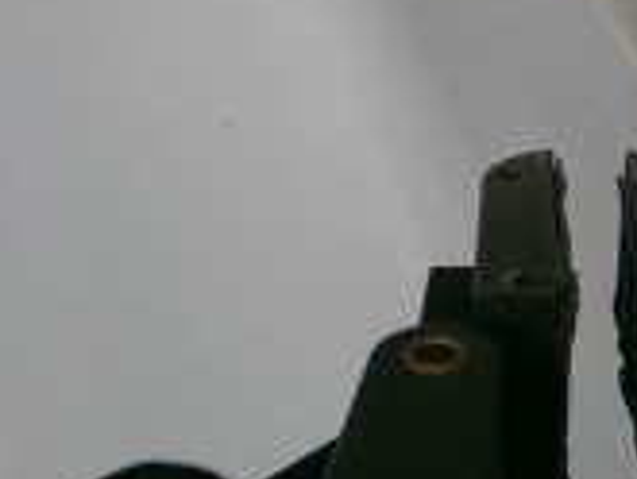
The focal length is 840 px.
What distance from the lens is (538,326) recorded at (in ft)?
0.25

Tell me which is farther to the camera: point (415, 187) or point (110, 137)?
point (110, 137)

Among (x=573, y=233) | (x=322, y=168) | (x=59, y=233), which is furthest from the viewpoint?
(x=59, y=233)

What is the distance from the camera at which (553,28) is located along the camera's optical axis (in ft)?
0.63

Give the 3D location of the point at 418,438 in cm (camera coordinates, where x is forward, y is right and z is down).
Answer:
(6.3, 0.8, 1.5)

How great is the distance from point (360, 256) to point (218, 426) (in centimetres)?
4.7

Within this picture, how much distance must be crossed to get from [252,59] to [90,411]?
0.09 m

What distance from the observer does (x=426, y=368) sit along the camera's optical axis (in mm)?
71

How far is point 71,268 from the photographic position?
21.8 centimetres

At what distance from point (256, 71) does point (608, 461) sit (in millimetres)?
125

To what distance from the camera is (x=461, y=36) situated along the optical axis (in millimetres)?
199

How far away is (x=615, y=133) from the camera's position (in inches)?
7.02

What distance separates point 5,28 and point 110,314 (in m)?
0.09

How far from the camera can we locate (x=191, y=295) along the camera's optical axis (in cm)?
20.4

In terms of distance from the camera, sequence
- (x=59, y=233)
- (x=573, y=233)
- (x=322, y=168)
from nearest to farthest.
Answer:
1. (x=573, y=233)
2. (x=322, y=168)
3. (x=59, y=233)

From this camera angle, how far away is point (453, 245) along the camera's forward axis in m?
0.18

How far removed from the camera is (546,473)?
79 millimetres

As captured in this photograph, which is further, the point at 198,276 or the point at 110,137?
the point at 110,137

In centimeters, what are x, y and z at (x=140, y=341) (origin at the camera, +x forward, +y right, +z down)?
(20.5, -3.8, 2.3)

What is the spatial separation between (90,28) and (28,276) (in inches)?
2.68

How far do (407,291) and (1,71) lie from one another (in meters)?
0.13

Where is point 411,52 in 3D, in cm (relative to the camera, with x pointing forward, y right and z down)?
(20.3, 2.3, -4.6)

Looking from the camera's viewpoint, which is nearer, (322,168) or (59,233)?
(322,168)
